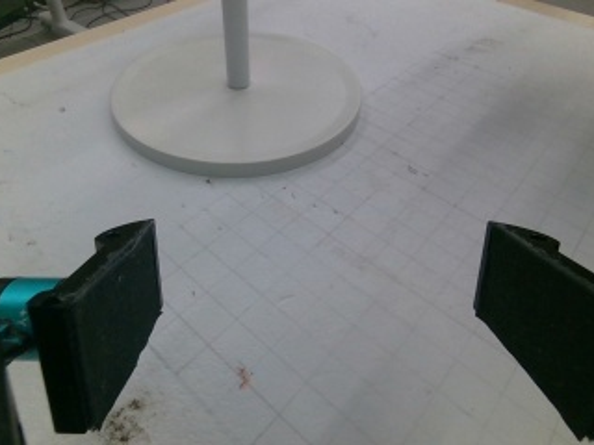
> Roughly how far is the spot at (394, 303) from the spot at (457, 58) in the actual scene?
309 mm
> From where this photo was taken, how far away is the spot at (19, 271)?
217 mm
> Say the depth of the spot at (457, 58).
417 mm
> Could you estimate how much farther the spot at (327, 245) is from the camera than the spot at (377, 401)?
58 mm
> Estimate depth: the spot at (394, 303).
220 mm
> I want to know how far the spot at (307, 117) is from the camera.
313 mm
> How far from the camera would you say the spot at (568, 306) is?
74 mm
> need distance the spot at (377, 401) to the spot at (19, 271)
202 mm
